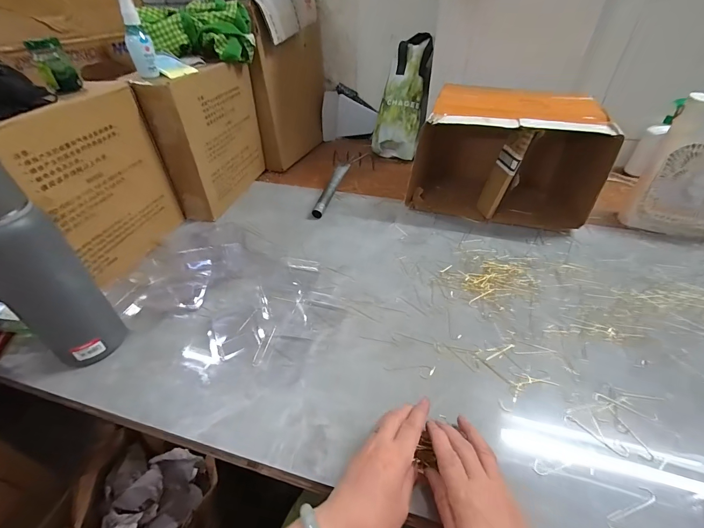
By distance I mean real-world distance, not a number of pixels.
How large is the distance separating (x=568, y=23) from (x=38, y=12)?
3.531ft

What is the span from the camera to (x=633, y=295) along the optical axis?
0.551m

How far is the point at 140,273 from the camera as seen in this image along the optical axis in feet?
1.993

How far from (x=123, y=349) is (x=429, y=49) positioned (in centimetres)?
98.5

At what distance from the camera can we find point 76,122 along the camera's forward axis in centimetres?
48.6

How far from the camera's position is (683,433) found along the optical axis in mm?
376

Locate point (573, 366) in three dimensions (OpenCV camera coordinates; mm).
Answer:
(299, 138, 447)

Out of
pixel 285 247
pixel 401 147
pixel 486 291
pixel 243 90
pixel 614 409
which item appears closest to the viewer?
pixel 614 409

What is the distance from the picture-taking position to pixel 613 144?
57.8 centimetres

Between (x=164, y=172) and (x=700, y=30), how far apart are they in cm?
127.3

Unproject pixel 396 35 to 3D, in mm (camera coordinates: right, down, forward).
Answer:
(129, -670, 971)

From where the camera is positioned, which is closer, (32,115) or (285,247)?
(32,115)

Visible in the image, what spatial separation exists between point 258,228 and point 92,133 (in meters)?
0.297

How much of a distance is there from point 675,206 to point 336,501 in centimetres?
91.7

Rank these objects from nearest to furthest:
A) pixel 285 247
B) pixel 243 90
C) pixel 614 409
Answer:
pixel 614 409
pixel 285 247
pixel 243 90

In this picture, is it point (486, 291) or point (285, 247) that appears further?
point (285, 247)

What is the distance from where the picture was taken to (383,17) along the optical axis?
960 mm

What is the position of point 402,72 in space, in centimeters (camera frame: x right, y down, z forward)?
(13.9, -53.1, 91.7)

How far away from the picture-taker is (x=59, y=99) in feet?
1.543

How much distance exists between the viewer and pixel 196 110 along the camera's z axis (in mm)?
631

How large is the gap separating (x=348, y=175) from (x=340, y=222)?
26.5 centimetres

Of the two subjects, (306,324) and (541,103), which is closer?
(306,324)

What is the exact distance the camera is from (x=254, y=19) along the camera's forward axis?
0.726 meters
